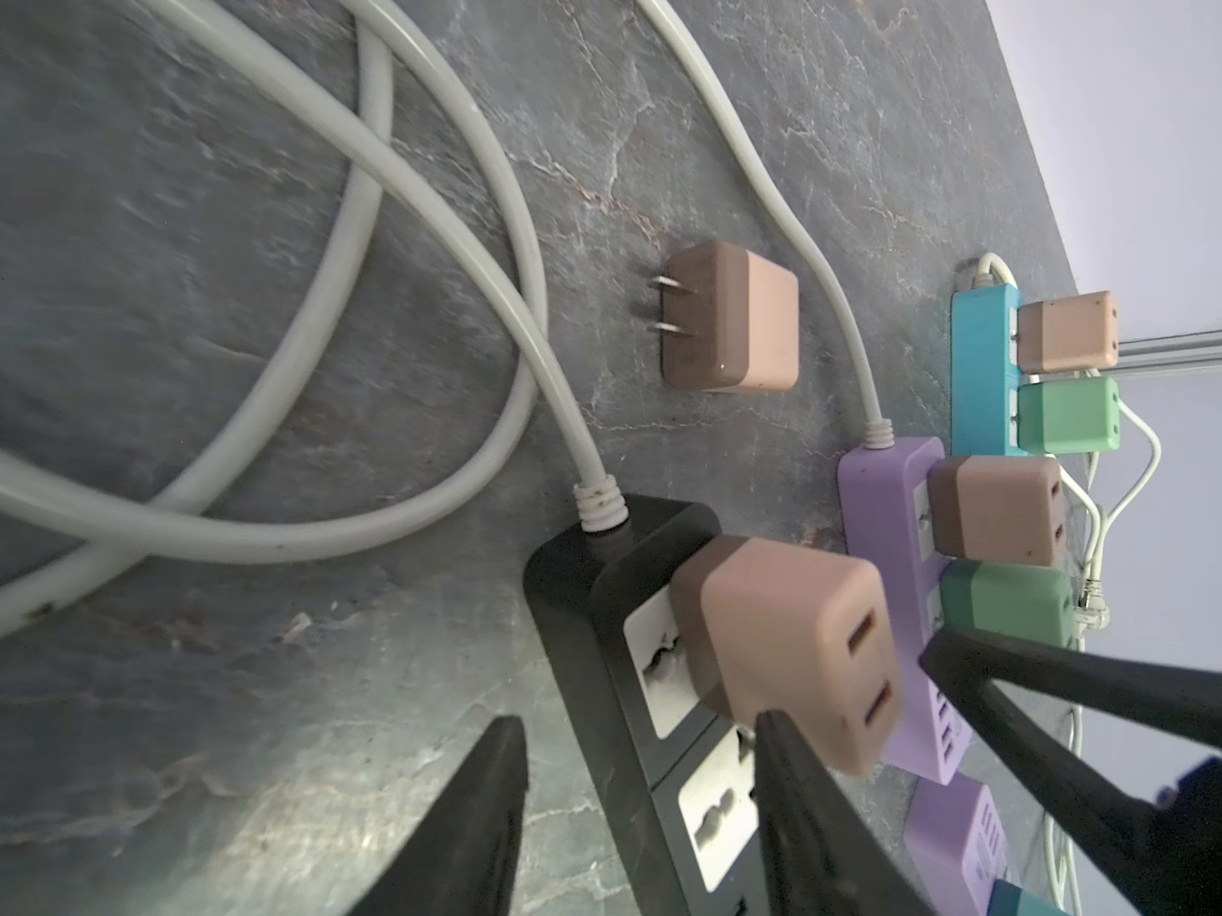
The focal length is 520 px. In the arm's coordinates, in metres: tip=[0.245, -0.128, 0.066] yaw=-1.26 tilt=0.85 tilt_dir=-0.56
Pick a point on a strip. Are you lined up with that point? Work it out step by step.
Strip: pixel (603, 660)
Going straight down, the gripper lands at: (485, 665)
Gap right in the image ~ 0.015 m
Gap up in the image ~ 0.006 m
Image right, in the arm's axes = (cos(yaw), sin(yaw)) = (cos(-1.26), sin(-1.26)) = (0.306, -0.952)
Image up, in the arm's axes = (-sin(yaw), cos(yaw)) = (0.952, 0.306)
Move = gap right * image right + gap up * image up = 0.015 * (0.306, -0.952) + 0.006 * (0.952, 0.306) = (0.010, -0.012) m
Goal = tip + move = (0.245, -0.128) + (0.010, -0.012) = (0.255, -0.140) m
Length of the move = sqrt(0.010**2 + (-0.012)**2) = 0.016 m
Lined up (within 0.02 m)? 0.016 < 0.02, so yes
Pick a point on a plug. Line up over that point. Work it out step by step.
Plug: pixel (784, 643)
Going straight down, the gripper lands at: (485, 665)
Gap right in the image ~ 0.034 m
Gap up in the image ~ 0.013 m
Image right, in the arm's axes = (cos(yaw), sin(yaw)) = (cos(-1.26), sin(-1.26)) = (0.306, -0.952)
Image up, in the arm's axes = (-sin(yaw), cos(yaw)) = (0.952, 0.306)
Move = gap right * image right + gap up * image up = 0.034 * (0.306, -0.952) + 0.013 * (0.952, 0.306) = (0.023, -0.028) m
Goal = tip + move = (0.245, -0.128) + (0.023, -0.028) = (0.268, -0.156) m
Length of the move = sqrt(0.023**2 + (-0.028)**2) = 0.036 m
Already lined up (within 0.02 m)? 0.036 >= 0.02, so no
